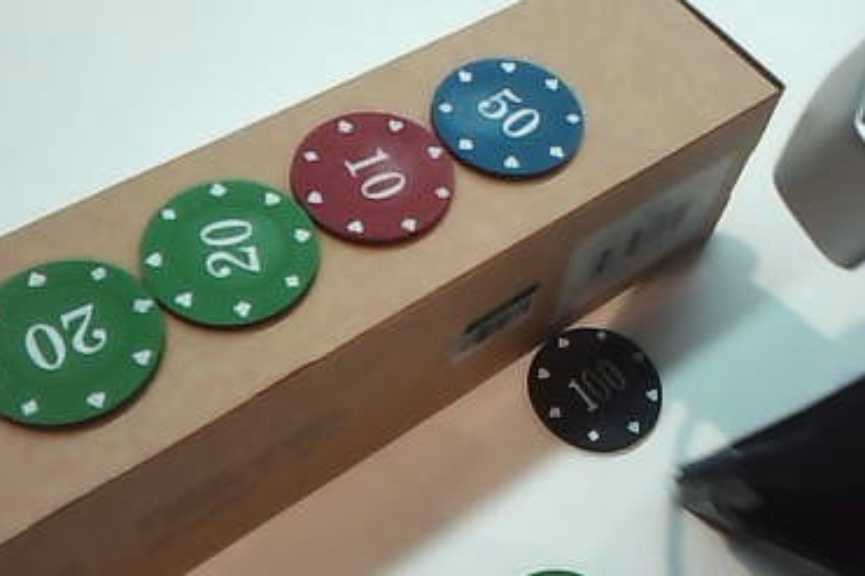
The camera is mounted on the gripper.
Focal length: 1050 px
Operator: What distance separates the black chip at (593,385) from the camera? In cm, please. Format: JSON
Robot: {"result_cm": 30.4}
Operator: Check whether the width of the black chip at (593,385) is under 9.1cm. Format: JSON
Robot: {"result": true}
